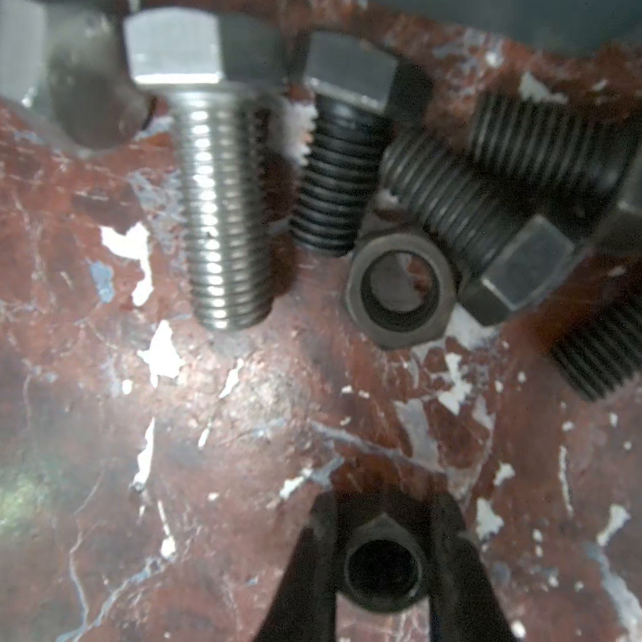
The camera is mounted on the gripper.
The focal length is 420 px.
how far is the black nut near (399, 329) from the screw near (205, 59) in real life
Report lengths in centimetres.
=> 5.2
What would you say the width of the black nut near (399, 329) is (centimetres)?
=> 2.0
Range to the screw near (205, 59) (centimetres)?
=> 6.1
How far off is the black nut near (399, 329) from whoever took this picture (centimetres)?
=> 7.8
